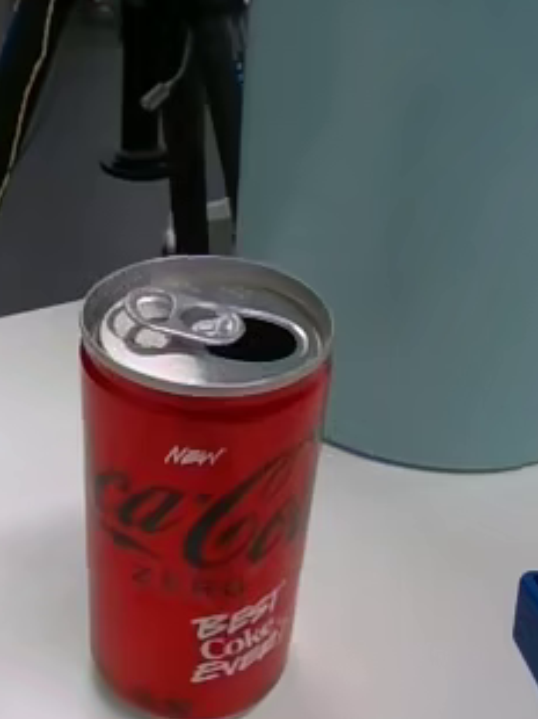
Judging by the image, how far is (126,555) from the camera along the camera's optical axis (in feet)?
0.628

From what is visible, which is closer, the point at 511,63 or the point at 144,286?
the point at 144,286

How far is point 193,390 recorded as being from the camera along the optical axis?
16.6 centimetres

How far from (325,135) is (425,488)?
0.394 feet

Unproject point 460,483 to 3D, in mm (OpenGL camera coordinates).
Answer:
(63, -41, -311)

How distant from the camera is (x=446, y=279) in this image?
10.74 inches

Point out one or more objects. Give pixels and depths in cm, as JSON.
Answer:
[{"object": "light blue bin", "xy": [502, 47], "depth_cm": 23.3}, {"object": "can", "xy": [205, 490], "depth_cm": 17.7}]

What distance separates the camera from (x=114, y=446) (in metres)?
0.178

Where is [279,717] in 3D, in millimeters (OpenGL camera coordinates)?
(2, -87, -224)

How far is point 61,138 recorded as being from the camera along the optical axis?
9.627ft

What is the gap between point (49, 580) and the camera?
0.838 feet

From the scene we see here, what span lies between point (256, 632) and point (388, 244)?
122 mm

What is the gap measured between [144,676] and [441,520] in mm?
120

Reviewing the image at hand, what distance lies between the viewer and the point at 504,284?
0.272 m

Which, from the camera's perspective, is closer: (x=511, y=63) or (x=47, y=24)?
(x=511, y=63)

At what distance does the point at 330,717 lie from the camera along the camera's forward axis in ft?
0.737

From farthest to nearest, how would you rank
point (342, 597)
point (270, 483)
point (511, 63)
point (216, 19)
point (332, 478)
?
point (216, 19)
point (332, 478)
point (342, 597)
point (511, 63)
point (270, 483)
